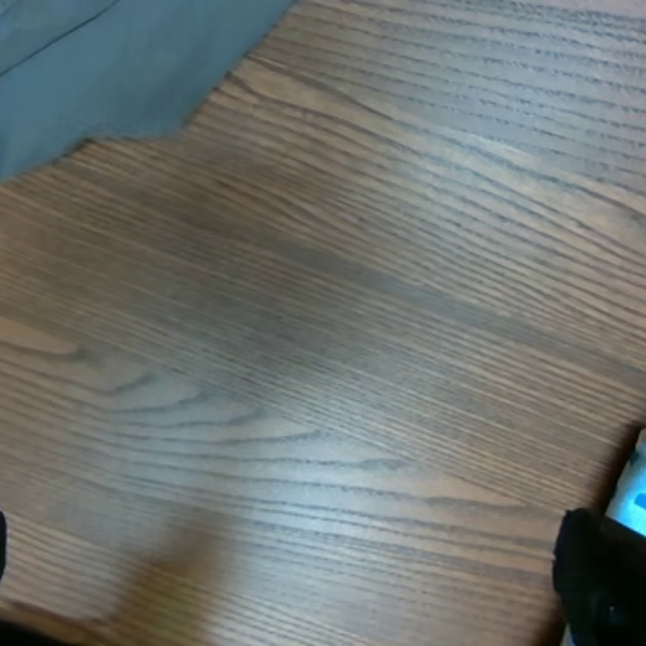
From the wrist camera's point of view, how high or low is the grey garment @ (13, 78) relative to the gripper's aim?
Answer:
Up: 6 centimetres
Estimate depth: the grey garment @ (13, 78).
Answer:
About 21 centimetres
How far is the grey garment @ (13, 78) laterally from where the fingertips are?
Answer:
Left: 10 centimetres
